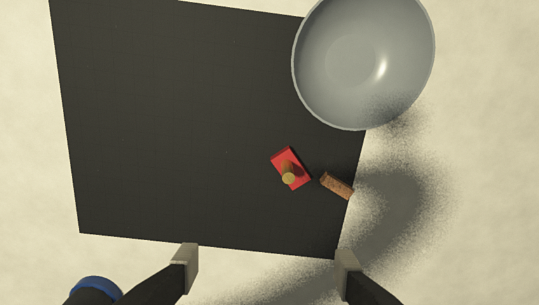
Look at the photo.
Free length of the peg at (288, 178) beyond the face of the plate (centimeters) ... 5cm
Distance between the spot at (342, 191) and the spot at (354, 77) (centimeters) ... 17cm
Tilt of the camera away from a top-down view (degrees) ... 19 deg
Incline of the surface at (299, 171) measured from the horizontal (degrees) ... 1 deg
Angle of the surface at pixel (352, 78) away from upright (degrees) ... 90 deg
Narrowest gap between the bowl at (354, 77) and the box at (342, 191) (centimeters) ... 9cm
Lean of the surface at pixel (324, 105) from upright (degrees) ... 38 deg
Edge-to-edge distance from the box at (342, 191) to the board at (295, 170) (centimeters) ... 2cm
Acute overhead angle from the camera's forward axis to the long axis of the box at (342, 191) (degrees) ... 58 deg
